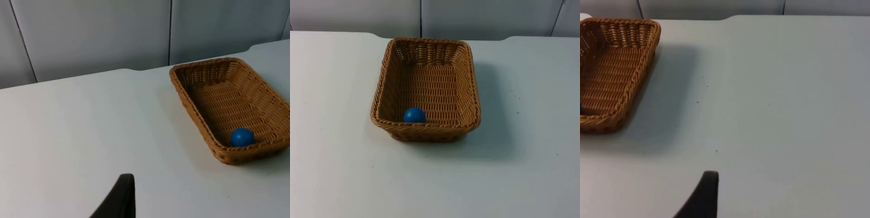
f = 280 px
Work out how far the basket at [639, 73] is from the camera's viewpoint. Answer in inches. Return JSON.

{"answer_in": 19.3}

Work out how far the spot at pixel [709, 155] is from the camera's viewpoint. Answer in inches. Return JSON.

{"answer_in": 17.1}

Work out how far the spot at pixel [598, 175] is from the camera's viewpoint. Answer in inches. Return JSON.

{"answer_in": 16.5}

